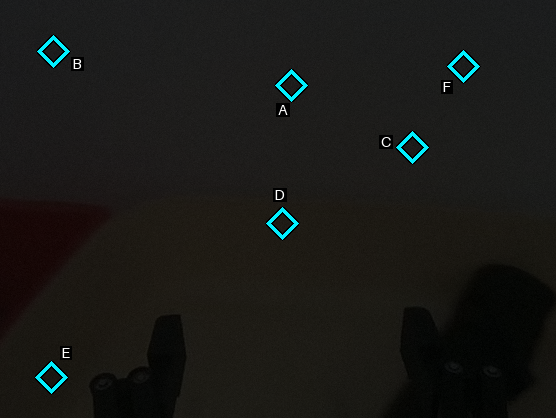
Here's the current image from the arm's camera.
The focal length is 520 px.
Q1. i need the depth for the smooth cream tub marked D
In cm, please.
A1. 35.8 centimetres

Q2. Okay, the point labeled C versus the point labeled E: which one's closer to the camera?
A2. The point labeled E

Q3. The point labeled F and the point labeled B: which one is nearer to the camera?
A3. The point labeled F

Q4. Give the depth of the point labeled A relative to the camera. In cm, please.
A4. 38.1 centimetres

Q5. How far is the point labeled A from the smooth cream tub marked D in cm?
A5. 10.3 centimetres

